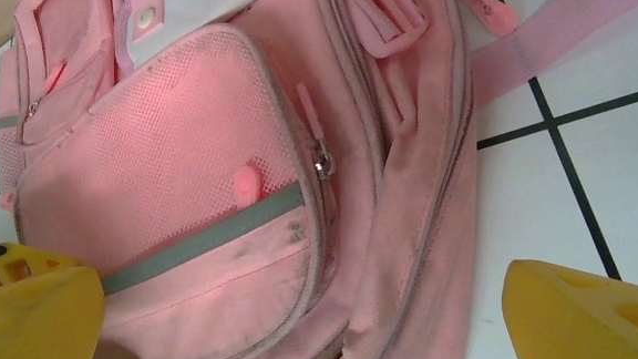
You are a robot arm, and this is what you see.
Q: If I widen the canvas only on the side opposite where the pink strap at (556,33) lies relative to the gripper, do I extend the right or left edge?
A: Left
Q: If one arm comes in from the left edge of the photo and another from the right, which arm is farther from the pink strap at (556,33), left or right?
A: Left
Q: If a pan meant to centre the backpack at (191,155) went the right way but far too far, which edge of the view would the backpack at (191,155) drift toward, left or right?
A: Right
